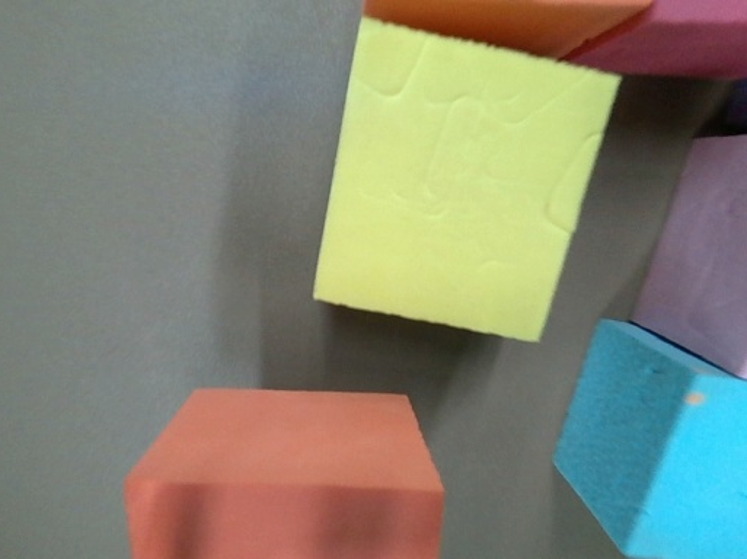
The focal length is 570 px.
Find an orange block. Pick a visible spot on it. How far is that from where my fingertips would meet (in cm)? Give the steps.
Where the fingertips would meet: pixel (296, 556), depth ≈ 16.4 cm
Orange block: pixel (287, 508), depth ≈ 10.7 cm
Ahead = object depth − fingertip depth = 10.7 − 16.4 = -5.7 cm
Right of the fingertips ≈ 0.2 cm
Down from the fingertips ≈ -3.0 cm
Distance = √(ahead² + right² + down²) = √((-5.7)² + 0.2² + (-3.0)²) = 6.4 cm
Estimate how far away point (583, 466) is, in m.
0.198
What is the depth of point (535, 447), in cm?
22.0
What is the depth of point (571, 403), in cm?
21.3
